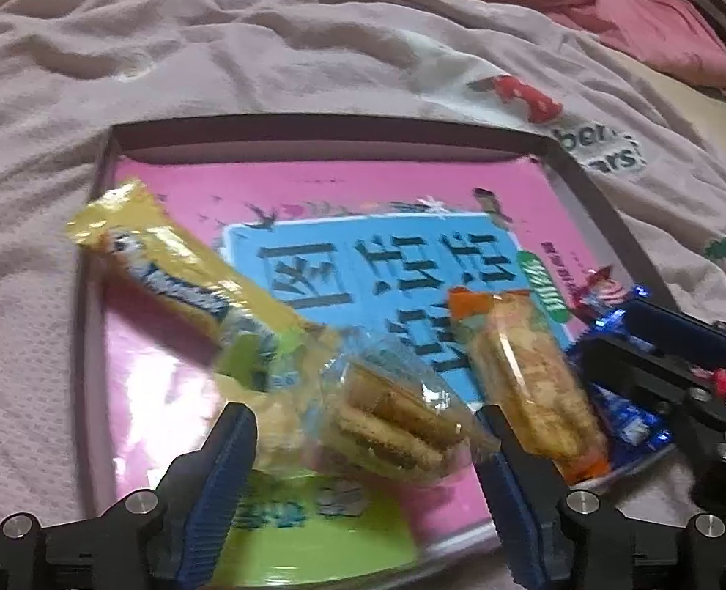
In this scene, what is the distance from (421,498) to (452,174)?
0.673ft

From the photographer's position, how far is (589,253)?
0.275m

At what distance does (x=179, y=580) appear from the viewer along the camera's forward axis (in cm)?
6.0

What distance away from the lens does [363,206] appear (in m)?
0.248

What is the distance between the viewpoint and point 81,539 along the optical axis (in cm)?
6.5

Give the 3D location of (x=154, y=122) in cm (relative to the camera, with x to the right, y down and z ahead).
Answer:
(-11.0, -9.1, 20.9)

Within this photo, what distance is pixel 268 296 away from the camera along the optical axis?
0.544ft

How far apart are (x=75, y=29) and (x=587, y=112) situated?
0.472 m

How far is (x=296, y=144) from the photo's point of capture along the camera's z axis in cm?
25.2

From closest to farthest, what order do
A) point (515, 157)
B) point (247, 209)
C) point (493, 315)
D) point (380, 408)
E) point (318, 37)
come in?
point (380, 408) → point (493, 315) → point (247, 209) → point (515, 157) → point (318, 37)

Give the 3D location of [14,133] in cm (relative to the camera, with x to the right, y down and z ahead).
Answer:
(-21.5, -9.9, 20.4)

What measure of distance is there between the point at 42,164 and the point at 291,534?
0.739 feet

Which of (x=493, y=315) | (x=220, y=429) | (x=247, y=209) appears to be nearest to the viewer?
(x=220, y=429)

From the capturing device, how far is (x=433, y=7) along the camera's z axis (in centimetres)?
43.5

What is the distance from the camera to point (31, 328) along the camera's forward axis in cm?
15.6

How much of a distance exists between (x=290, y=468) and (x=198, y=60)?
11.66 inches

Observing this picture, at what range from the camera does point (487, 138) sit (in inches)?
11.53

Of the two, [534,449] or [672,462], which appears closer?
[534,449]

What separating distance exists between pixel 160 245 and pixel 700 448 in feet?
0.641

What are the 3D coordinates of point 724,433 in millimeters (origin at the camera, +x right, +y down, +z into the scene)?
(110, 42, 100)

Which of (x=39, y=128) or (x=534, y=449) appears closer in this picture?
(x=534, y=449)

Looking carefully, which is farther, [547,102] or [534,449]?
[547,102]

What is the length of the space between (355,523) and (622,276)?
23.1cm
